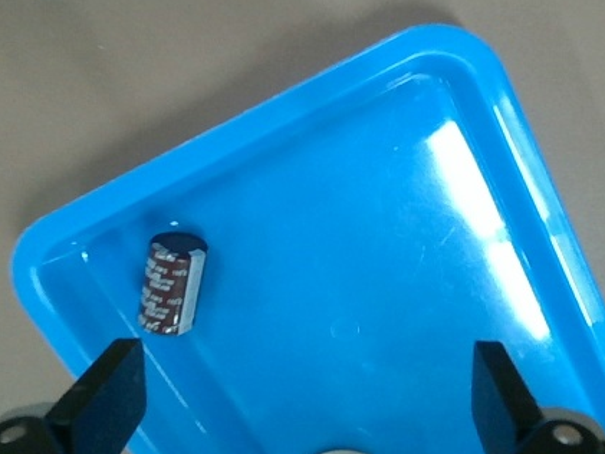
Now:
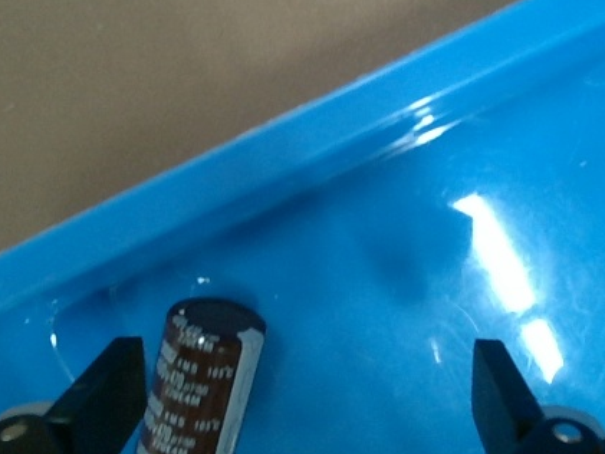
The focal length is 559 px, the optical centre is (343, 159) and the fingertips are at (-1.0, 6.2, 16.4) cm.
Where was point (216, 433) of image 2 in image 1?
[180, 306]
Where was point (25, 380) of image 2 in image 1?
[71, 281]
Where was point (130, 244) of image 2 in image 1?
[125, 205]
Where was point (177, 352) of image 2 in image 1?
[155, 262]
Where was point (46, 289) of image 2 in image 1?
[81, 230]
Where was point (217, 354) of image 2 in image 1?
[177, 262]
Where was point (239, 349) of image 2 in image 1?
[189, 260]
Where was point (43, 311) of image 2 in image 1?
[79, 242]
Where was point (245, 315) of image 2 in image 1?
[196, 241]
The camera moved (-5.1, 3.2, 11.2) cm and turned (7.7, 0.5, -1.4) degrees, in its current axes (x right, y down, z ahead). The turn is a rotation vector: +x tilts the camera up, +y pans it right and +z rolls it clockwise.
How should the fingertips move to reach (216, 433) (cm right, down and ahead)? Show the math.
Match in image 1: (180, 306)
Lens distortion: small
Without the rotation = (180, 306) rotated by (-7.7, -0.5, 1.4) degrees = (162, 386)
Shift in x = 162 − 216 = -54 px
Pixels from centre = 162 − 343 = -181 px
Depth = (focal length × move right − pixels from centre × move ahead) ÷ shift = (559 × (-5.1) − (-181) × 11.2) ÷ (-54) = (-2850.9 − (-2027.2)) ÷ (-54) = -823.7 ÷ (-54) = 15.3 cm
Right of the camera = (x − centre x) × depth ÷ focal length = (216 − 343) × 15.3 ÷ 559 = -3.5 cm
Down from the camera = (y − centre y) × depth ÷ focal length = (433 − 159) × 15.3 ÷ 559 = 7.5 cm
Offset = (right, down, depth) − fingertips = (-3.5, 7.5, 15.3) − (-1.0, 6.2, 16.4) = (-2.5, 1.3, -1.1) cm
Would the fingertips close on that exact spot? maybe
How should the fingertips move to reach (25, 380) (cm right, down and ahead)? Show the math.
Match in image 1: (71, 281)
Lens distortion: small
Without the rotation = (71, 281) rotated by (-7.7, -0.5, 1.4) degrees = (50, 356)
Shift in x = 50 − 25 = 25 px
Pixels from centre = 50 − 343 = -293 px
Depth = (focal length × move right − pixels from centre × move ahead) ÷ shift = (559 × (-5.1) − (-293) × 11.2) ÷ 25 = (-2850.9 − (-3281.6)) ÷ 25 = 430.7 ÷ 25 = 17.2 cm
Right of the camera ≈ -9.9 cm
Down from the camera ≈ 6.9 cm
Offset = (right, down, depth) − fingertips = (-9.9, 6.9, 17.2) − (-1.0, 6.2, 16.4) = (-8.9, 0.7, 0.8) cm
Would the fingertips close on that exact spot? no
